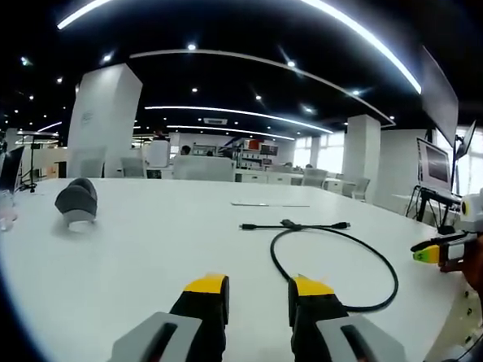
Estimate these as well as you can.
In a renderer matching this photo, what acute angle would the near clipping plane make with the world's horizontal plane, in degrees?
Approximately 84 degrees
